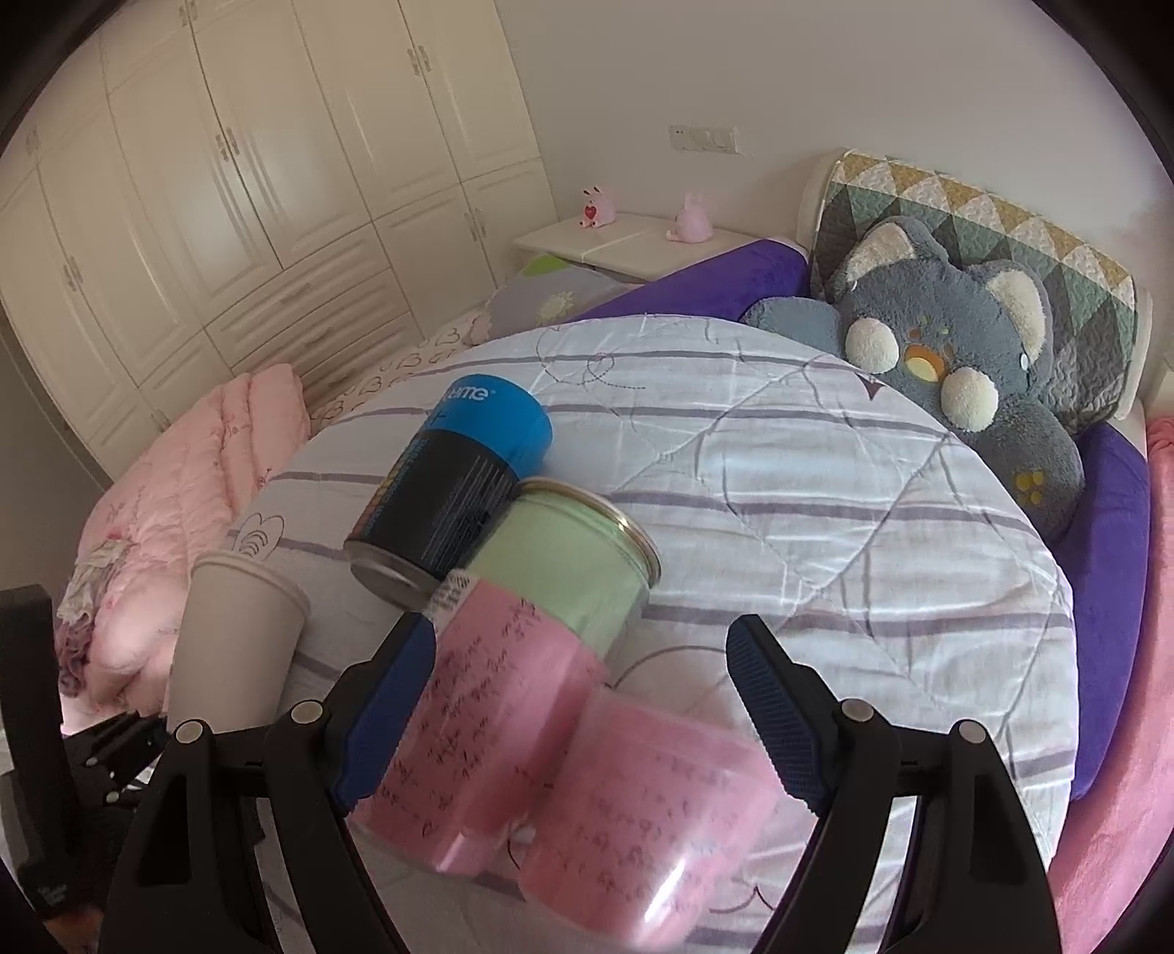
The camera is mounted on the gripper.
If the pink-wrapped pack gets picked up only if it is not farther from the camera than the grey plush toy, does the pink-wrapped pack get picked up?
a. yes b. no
a. yes
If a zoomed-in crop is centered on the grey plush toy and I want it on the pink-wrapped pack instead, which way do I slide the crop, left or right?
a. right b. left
b. left
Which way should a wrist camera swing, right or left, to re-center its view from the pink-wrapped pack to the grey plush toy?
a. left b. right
b. right
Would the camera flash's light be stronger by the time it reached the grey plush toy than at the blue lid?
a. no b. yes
a. no
